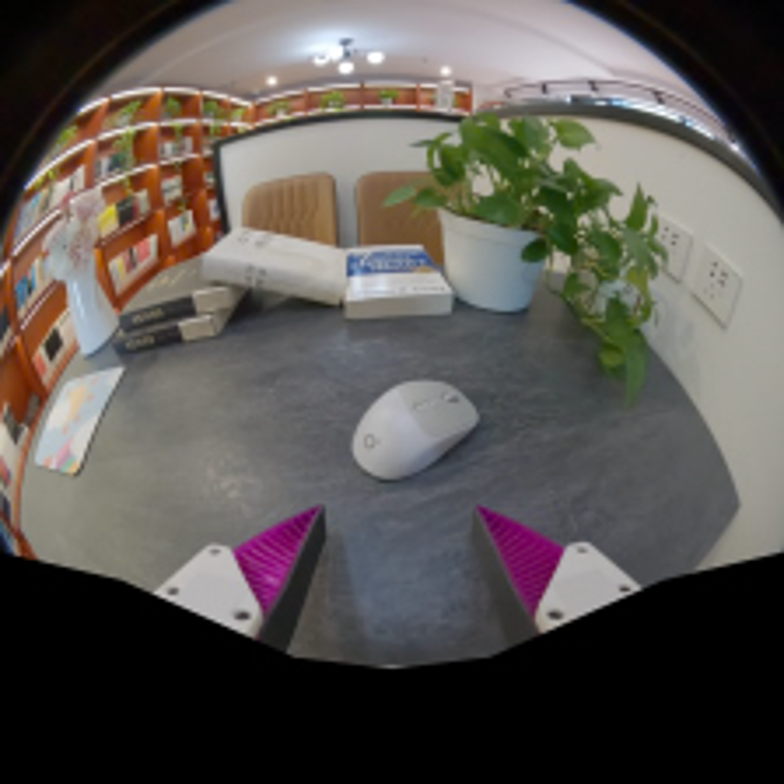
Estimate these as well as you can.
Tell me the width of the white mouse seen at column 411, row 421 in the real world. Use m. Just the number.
0.06
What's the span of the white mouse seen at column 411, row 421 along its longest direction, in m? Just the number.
0.10
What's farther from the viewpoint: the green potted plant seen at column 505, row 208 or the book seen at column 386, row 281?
book
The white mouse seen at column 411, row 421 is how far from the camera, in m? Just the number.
0.22
